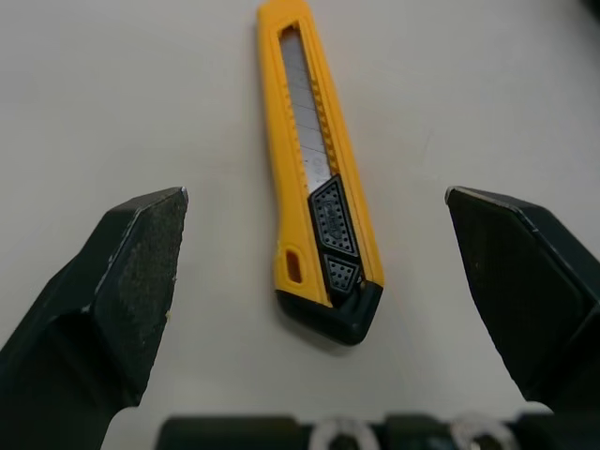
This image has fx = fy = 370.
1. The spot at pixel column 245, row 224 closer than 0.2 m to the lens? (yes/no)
Yes.
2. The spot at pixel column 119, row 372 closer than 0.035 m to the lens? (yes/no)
No.
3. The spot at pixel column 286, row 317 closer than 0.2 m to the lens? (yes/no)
Yes.
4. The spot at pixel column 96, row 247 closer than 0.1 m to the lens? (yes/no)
Yes.
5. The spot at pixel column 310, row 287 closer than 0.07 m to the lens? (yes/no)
No.
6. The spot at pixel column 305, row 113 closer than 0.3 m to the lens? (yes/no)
Yes.
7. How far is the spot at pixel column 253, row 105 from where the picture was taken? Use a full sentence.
In this image, the depth of the spot at pixel column 253, row 105 is roughly 0.167 m.
